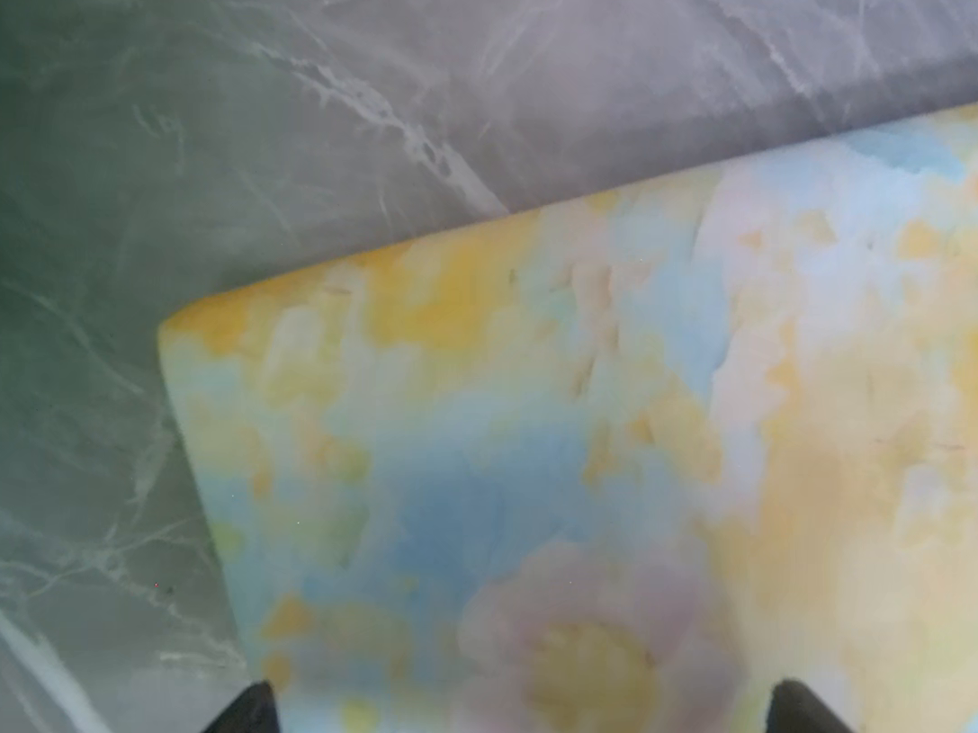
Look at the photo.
To grasp the floral skirt at (761, 423), the jaws have to slide right.
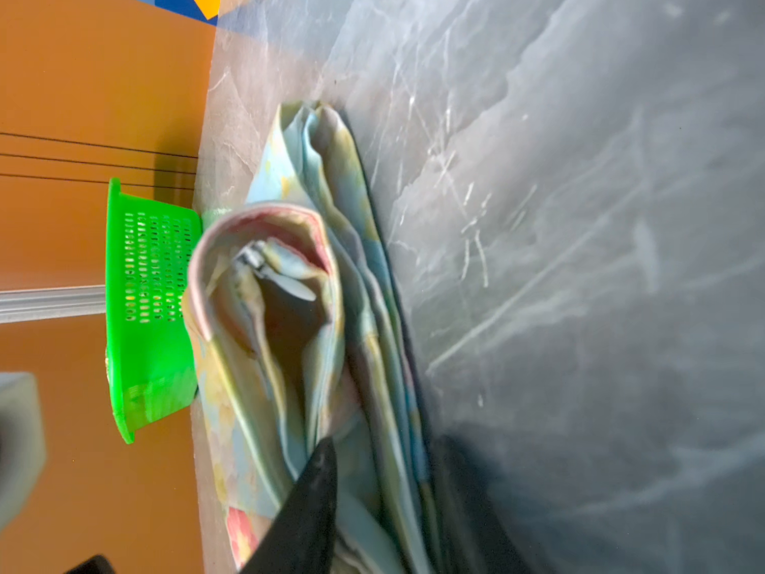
To grasp the green basket at (147, 307), the jaws have to slide left.
